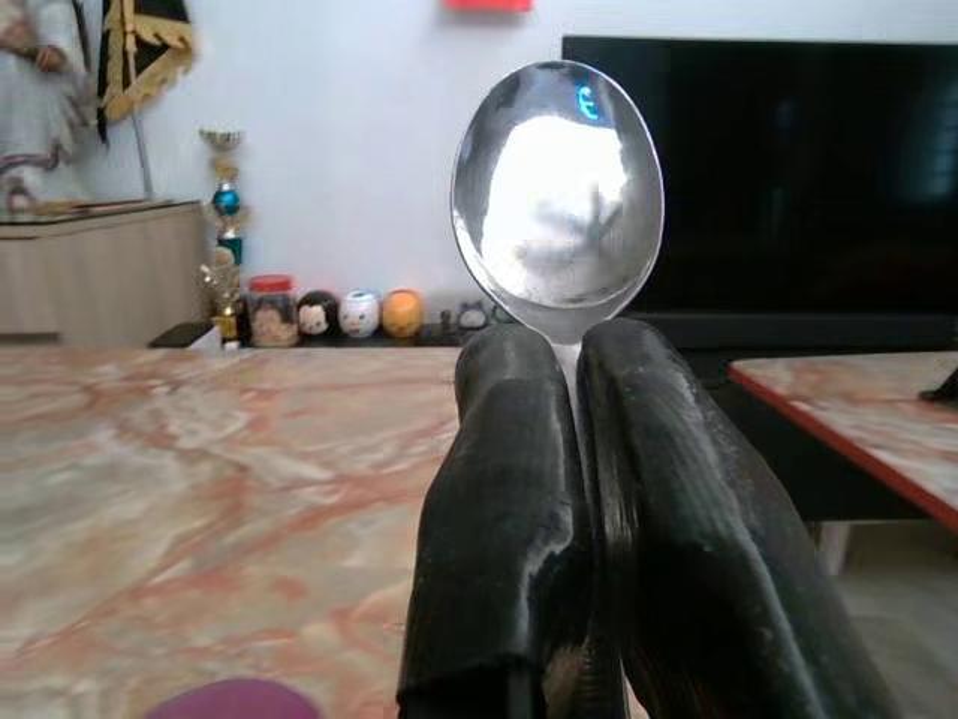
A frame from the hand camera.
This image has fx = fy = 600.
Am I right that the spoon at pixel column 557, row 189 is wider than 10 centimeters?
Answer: No.
